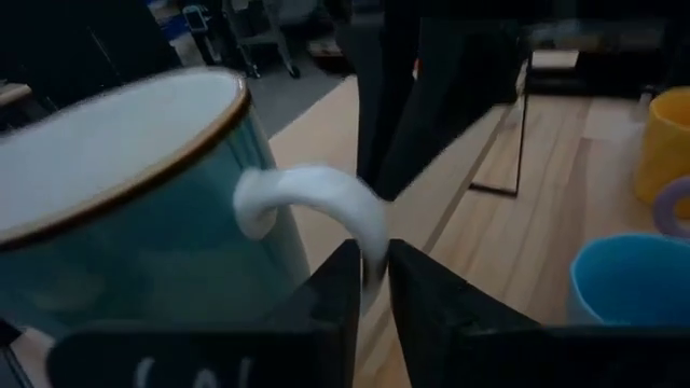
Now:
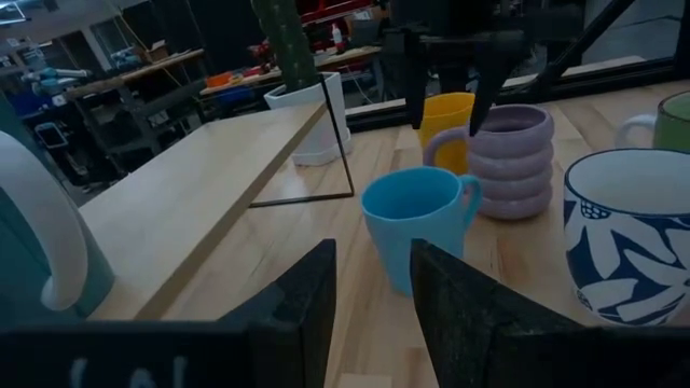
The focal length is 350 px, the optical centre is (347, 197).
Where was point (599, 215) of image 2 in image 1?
out of view
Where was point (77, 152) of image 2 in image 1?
[214, 39]
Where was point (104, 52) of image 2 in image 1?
out of view
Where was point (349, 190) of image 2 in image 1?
[513, 187]
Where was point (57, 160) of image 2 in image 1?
[198, 43]
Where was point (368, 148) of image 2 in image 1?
[542, 123]
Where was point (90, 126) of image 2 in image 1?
[226, 12]
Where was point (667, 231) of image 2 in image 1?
out of view
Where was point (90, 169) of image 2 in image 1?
[223, 57]
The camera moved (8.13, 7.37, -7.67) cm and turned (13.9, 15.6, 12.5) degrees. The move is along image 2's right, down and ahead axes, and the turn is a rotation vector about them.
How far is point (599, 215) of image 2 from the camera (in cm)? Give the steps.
Match in image 1: out of view, so can't triangulate
Depth by eye ≈ 21.2 cm
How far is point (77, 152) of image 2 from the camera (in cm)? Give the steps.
Match in image 1: (214, 39)
Lens distortion: small
Without the rotation = (214, 39) rotated by (-13.9, -15.6, -12.5) degrees = (78, 161)
Parallax in y = 161 - 152 = 9 px, too small to triangulate
Depth by eye ≈ 331.6 cm
